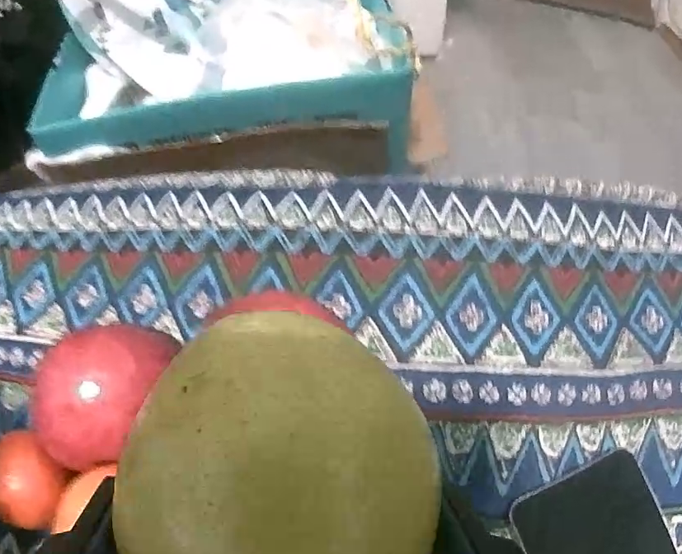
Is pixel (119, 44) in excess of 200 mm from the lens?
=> Yes
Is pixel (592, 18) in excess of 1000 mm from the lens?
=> Yes
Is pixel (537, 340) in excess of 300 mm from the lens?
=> No
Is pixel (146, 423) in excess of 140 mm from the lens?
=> No
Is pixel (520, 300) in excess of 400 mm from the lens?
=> No
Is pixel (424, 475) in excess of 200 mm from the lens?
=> No
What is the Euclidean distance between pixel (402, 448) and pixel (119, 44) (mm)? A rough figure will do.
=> 496
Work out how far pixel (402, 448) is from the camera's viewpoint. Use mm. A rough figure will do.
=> 86
